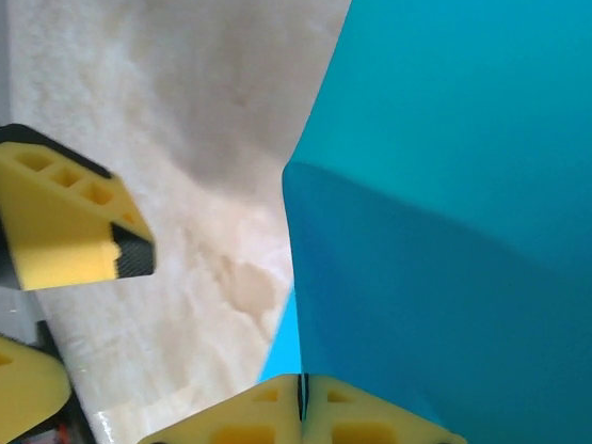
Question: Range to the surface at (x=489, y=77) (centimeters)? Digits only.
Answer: 9.5

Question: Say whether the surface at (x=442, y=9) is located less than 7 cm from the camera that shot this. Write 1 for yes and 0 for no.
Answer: 0

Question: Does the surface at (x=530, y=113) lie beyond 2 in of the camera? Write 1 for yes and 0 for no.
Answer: 1

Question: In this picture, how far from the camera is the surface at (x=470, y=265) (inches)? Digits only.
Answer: 4.0

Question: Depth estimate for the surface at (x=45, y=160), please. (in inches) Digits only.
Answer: 5.9

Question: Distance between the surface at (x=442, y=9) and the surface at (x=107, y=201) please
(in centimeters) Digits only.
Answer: 12.4

